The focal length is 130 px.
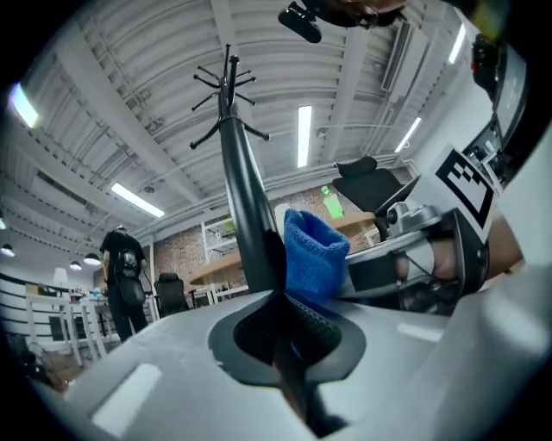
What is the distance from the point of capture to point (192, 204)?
2.608m

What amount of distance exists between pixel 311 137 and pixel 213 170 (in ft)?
7.264

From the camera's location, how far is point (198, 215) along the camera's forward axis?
3.089 m

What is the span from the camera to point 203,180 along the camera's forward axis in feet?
8.488

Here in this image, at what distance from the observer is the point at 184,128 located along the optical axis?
1464 mm

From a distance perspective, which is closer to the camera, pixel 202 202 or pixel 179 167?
pixel 179 167

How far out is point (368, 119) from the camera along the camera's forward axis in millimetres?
2142

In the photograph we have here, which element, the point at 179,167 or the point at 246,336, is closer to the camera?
the point at 246,336

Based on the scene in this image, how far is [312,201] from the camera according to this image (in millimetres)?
3105

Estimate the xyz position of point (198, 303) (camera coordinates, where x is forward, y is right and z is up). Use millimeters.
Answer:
(2347, -1838, -1735)

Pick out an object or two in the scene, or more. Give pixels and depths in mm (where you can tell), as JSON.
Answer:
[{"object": "pole", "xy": [246, 197], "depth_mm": 148}, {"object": "cloth", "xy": [313, 257]}]

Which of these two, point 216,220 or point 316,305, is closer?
point 316,305

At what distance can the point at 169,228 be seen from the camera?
3.004 m

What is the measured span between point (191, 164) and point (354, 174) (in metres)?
2.749

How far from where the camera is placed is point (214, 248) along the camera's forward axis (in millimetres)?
2193

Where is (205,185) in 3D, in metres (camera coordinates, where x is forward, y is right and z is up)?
(2.757, -1.799, 0.954)

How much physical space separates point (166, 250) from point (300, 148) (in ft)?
13.274

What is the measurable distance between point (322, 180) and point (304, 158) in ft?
3.974
